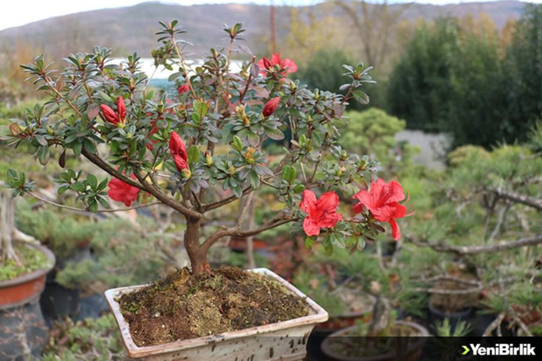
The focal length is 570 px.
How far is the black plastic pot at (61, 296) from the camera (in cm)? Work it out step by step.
Edges: (53, 270), (53, 321)
Real span ≈ 28.6 cm
Apparent span = 321 − 270 = 51 px
Depth = focal length × real span ÷ apparent span = 570 × 28.6 ÷ 51 = 319.6 cm
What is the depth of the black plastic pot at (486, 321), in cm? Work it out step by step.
Edges: (467, 334), (514, 334)
Real span ≈ 23.5 cm
Apparent span = 514 − 467 = 47 px
Depth = focal length × real span ÷ apparent span = 570 × 23.5 ÷ 47 = 285.0 cm
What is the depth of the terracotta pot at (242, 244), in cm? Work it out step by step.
Edges: (228, 245), (269, 246)
Real span ≈ 28.2 cm
Apparent span = √((269 − 228)² + (246 − 245)²) = 41 px
Depth = focal length × real span ÷ apparent span = 570 × 28.2 ÷ 41 = 392.0 cm
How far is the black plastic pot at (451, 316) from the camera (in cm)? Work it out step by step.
Edges: (428, 308), (472, 313)
Real span ≈ 23.9 cm
Apparent span = √((472 − 428)² + (313 − 308)²) = 44 px
Depth = focal length × real span ÷ apparent span = 570 × 23.9 ÷ 44 = 309.6 cm
